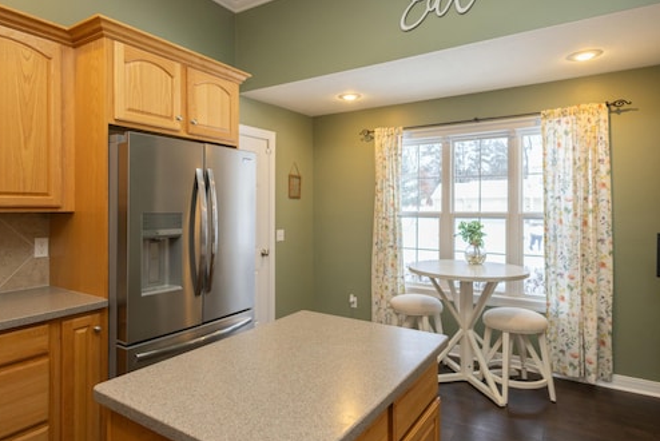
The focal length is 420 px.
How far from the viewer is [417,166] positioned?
164 inches

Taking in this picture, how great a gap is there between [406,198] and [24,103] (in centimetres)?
315

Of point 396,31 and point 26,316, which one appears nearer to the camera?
point 26,316

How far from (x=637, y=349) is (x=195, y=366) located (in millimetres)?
3397

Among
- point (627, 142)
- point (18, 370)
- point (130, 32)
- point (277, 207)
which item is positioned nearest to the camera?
point (18, 370)

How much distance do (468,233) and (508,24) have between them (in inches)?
63.5

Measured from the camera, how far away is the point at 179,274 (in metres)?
2.33

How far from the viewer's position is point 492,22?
8.45ft

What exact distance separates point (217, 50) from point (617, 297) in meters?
3.73

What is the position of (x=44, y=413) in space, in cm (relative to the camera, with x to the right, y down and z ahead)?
(-131, 89, 186)

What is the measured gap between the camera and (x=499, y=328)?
9.79 feet

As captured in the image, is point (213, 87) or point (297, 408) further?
point (213, 87)

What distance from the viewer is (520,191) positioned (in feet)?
12.1

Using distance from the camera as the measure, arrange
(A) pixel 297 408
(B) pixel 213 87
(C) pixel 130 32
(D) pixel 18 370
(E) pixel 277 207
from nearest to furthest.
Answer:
1. (A) pixel 297 408
2. (D) pixel 18 370
3. (C) pixel 130 32
4. (B) pixel 213 87
5. (E) pixel 277 207

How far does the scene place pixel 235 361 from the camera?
1.28 metres

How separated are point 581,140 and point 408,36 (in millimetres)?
1614

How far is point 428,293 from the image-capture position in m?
4.03

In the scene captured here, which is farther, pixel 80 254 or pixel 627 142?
pixel 627 142

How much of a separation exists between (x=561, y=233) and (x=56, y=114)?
11.6 ft

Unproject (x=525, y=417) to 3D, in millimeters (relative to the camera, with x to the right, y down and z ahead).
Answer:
(1300, 1313, 2754)

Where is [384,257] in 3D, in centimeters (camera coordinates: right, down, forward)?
(53, 37, 414)

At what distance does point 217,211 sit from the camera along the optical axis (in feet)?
8.21

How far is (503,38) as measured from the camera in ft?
8.43
